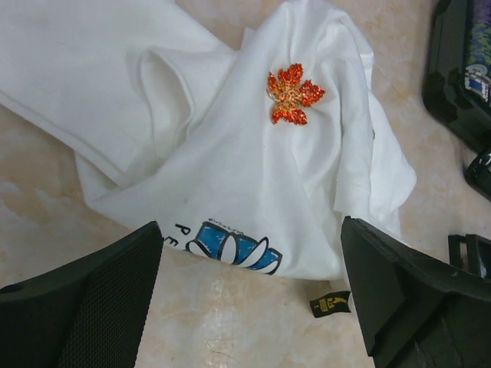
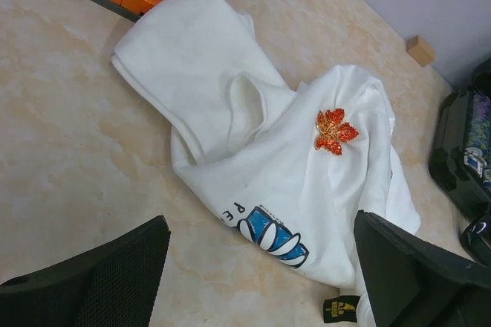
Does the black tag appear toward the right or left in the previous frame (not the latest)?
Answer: right
